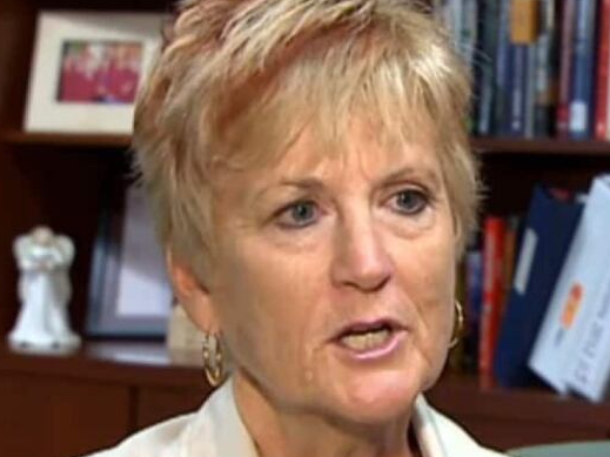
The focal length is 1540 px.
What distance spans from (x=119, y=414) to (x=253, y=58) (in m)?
1.32

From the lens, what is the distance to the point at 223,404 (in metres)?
1.30

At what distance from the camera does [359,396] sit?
1167 millimetres

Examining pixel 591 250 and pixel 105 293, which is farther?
pixel 105 293

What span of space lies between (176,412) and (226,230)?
118 cm

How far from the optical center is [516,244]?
2.29 meters

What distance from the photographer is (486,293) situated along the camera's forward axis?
2311 mm

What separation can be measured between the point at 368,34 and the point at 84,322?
1619 millimetres

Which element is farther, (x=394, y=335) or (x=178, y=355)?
(x=178, y=355)

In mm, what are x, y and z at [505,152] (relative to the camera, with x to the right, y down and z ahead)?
(299, -114, 2287)

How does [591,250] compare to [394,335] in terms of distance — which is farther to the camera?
[591,250]

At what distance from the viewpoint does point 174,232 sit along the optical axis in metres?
1.27

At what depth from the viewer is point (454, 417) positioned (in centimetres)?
220

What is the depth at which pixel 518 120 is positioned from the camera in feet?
7.38

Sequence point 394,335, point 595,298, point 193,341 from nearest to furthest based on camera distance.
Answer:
point 394,335 < point 595,298 < point 193,341

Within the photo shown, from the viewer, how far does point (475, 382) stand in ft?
7.38

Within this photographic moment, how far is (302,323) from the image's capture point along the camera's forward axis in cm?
118

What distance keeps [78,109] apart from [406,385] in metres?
1.54

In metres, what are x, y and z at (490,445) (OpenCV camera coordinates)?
(0.26, 0.31, 2.19)

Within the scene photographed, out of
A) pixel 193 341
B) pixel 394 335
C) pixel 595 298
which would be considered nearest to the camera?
pixel 394 335

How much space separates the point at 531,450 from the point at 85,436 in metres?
1.18

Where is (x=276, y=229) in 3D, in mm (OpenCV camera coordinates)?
(-22, 1, 1197)

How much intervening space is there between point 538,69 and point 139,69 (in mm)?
737
